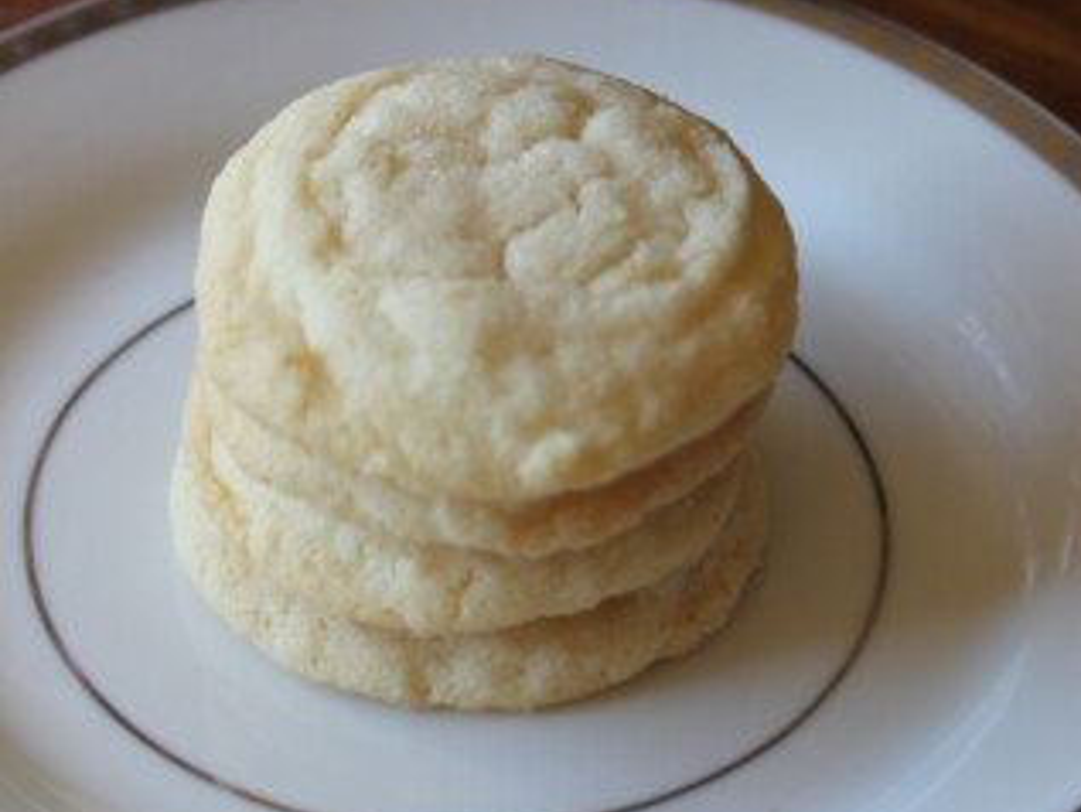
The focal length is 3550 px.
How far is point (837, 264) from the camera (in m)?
0.482
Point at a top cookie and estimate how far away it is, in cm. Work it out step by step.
Position in the image: (492, 278)
Opposite edges: (199, 271), (792, 284)
Size in pixels = sqrt((792 - 199)^2 + (284 - 271)^2) = 593 px
Actual size ≈ 6.8 cm
Distance from the camera = focal length * actual size / size in pixels = 3550 * 6.8 / 593 = 40.7 cm
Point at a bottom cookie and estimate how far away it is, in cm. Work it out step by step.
Position in the image: (472, 656)
Opposite edges: (206, 602), (724, 622)
Size in pixels = sqrt((724 - 206)^2 + (622 - 602)^2) = 518 px
Actual size ≈ 6.1 cm
Distance from the camera = focal length * actual size / size in pixels = 3550 * 6.1 / 518 = 41.8 cm
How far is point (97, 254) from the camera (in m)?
0.484
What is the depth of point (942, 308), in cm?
47.3
